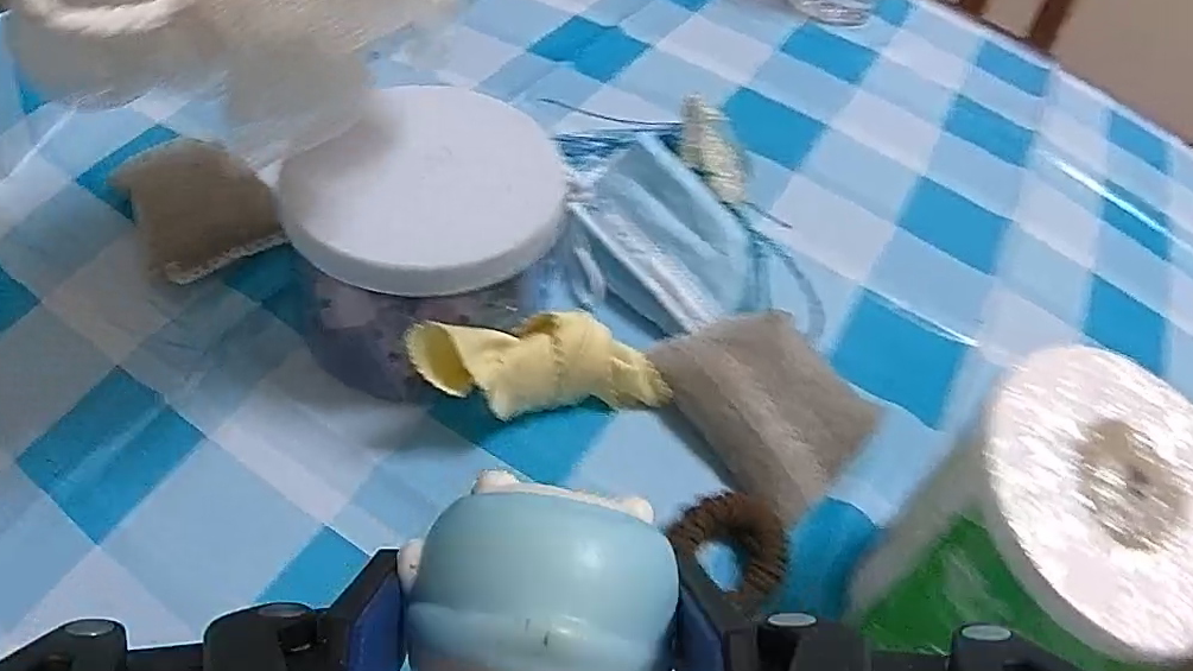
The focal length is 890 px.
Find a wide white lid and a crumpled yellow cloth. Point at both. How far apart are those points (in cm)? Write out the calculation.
Wide white lid: pixel (423, 204), depth ≈ 28.2 cm
Crumpled yellow cloth: pixel (535, 366), depth ≈ 30.1 cm
Difference across the image ≈ 6.4 cm
Depth difference = 30.1 - 28.2 = 1.9 cm
Straight-line distance = √(difference across the image² + depth difference²) = √(6.4² + 1.9²) = 6.7 cm
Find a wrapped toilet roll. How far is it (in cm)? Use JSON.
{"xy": [1087, 526], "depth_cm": 19.4}
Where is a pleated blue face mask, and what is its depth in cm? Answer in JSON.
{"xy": [667, 240], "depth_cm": 34.6}
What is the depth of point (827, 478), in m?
0.303
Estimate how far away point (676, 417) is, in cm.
32.8
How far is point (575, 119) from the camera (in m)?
0.437
